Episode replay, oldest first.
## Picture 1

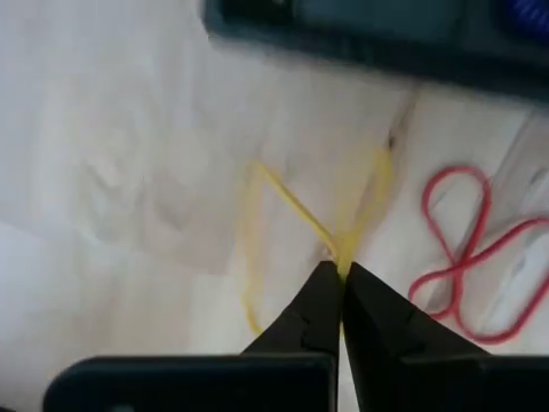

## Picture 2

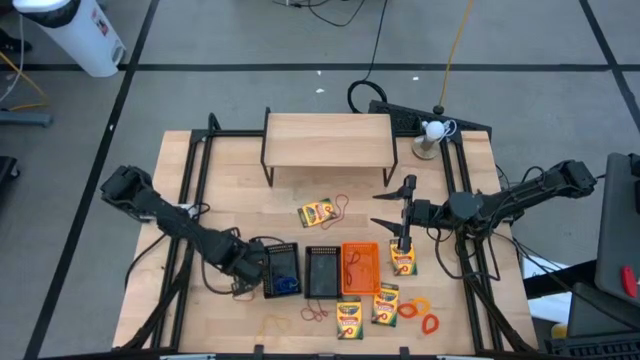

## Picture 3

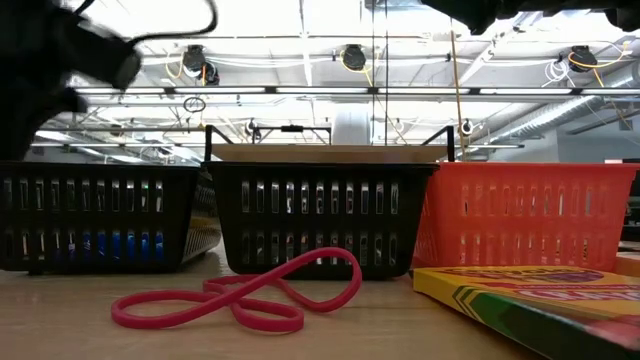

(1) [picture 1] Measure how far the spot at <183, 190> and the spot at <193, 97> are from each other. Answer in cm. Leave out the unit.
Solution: 4.0
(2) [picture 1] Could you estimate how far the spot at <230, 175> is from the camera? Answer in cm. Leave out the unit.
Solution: 16.0
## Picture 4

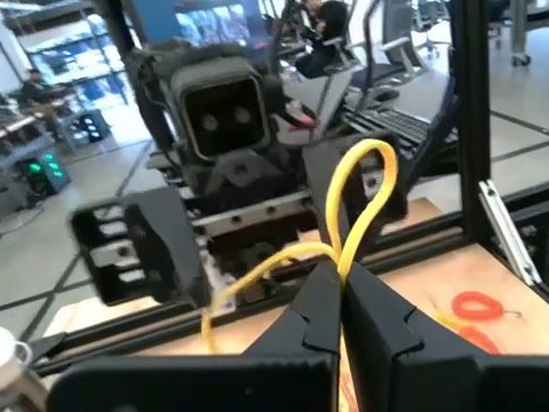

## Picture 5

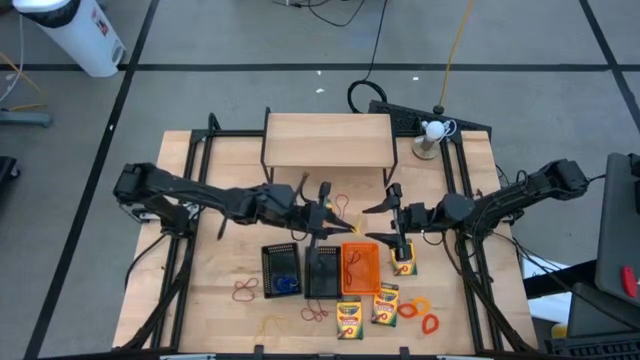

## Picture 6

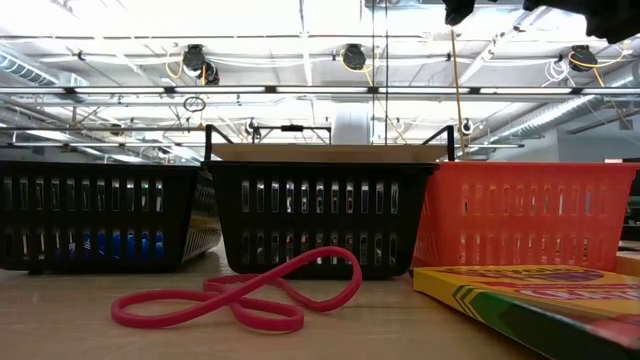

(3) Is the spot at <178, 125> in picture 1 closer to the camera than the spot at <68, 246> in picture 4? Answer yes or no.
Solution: Yes
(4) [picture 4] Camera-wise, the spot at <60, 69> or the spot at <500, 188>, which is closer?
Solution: spot at <500, 188>
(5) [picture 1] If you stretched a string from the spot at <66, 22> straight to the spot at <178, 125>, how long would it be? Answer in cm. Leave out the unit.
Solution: 5.6
